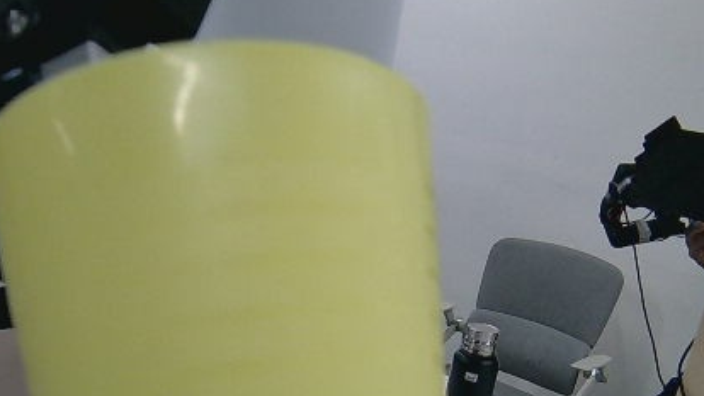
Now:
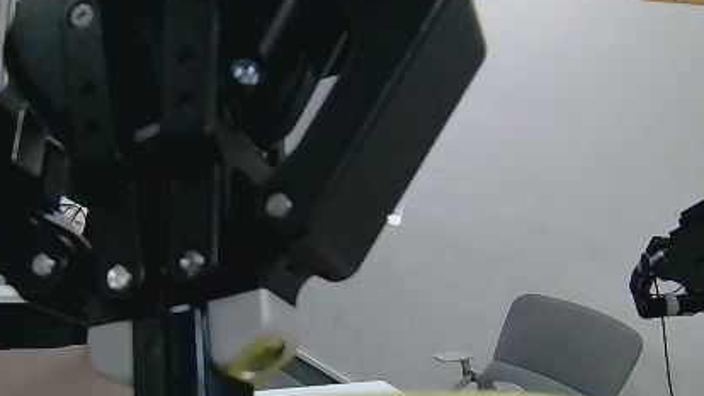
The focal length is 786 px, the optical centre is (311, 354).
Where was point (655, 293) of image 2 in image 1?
[625, 221]
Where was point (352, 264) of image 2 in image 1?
moved
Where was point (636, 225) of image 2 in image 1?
[609, 159]
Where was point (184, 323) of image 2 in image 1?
moved
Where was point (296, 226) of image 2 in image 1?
moved
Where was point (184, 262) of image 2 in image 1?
moved
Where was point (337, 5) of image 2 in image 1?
out of view
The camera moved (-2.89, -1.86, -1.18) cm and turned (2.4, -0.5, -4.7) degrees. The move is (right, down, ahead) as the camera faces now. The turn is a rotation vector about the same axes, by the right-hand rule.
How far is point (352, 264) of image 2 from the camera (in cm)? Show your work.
Match in image 1: it moved, so can't triangulate
Estimated depth ≈ 17.0 cm
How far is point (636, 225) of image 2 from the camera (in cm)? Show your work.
Match in image 1: (609, 159)
Lens distortion: small
Corrected for the turn = (609, 159) rotated by (-2.4, 0.5, 4.7) degrees = (628, 218)
Disparity in x = 628 − 636 = -8 px, too small to triangulate
Estimated depth ≈ 252.9 cm
